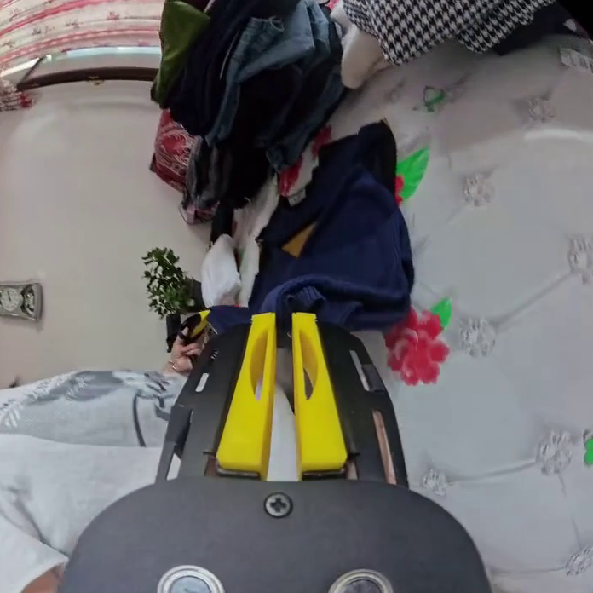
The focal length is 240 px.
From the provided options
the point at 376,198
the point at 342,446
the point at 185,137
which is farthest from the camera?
the point at 185,137

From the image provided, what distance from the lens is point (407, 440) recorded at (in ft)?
0.737

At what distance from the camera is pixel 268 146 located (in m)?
0.573

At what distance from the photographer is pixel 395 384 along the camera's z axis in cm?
26.0

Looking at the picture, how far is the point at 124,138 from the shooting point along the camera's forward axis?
146.1cm

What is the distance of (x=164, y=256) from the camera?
122.4 centimetres

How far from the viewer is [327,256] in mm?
417

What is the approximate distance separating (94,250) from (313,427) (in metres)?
2.064

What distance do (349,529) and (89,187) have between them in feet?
7.549

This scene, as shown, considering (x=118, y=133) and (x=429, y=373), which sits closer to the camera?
(x=429, y=373)

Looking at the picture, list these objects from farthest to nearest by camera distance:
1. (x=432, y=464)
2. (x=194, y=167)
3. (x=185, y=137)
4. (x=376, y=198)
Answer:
(x=185, y=137) → (x=194, y=167) → (x=376, y=198) → (x=432, y=464)

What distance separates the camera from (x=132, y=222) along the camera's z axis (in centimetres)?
153.4

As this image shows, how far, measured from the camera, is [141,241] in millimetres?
1572

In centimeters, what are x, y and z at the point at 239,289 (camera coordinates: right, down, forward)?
(-23.1, -3.1, 95.9)

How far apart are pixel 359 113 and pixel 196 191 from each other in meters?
0.661

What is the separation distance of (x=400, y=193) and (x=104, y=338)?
6.642 feet

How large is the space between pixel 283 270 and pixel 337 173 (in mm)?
253

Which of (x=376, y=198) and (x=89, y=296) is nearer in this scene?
(x=376, y=198)

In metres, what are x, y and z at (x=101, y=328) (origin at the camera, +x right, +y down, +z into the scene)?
(-1.481, 0.214, 1.428)

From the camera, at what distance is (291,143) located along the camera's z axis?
0.574 meters

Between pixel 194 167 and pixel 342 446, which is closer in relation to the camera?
pixel 342 446

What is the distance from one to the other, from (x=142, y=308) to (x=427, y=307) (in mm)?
1869

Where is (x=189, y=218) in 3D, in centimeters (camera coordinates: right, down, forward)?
(-79.2, -60.5, 164.6)
